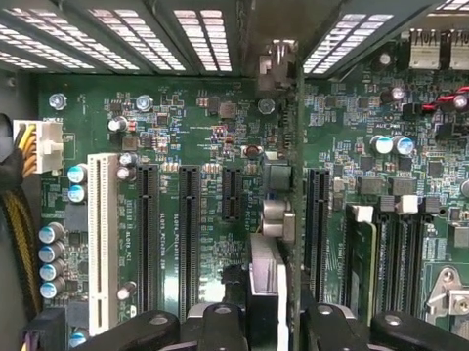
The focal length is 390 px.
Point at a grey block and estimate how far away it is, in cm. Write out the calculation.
Pixel: (75, 214)
Endpoints: (75, 205), (75, 230)
Apparent size = 230 - 205 = 25 px
Real size ≈ 1.2 cm
Depth = focal length × real size / apparent size = 390 × 1.2 / 25 = 18.7 cm
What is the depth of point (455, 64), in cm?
16.8
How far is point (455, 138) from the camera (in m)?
0.184
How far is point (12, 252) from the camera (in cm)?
17.9
